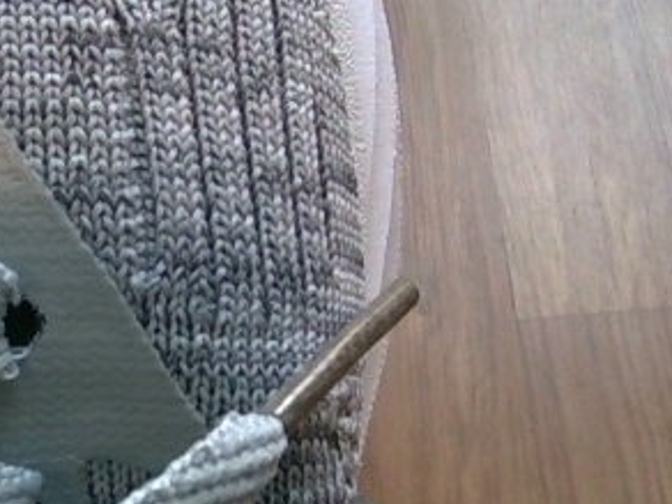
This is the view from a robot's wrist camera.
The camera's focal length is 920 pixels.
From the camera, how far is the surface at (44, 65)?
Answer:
8.5cm.
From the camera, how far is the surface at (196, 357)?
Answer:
8.0cm.
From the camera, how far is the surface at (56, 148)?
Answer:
8.3cm.
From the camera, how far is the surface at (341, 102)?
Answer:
9.2cm.
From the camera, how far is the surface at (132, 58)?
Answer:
8.6cm.
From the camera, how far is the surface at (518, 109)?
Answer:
63.8cm.
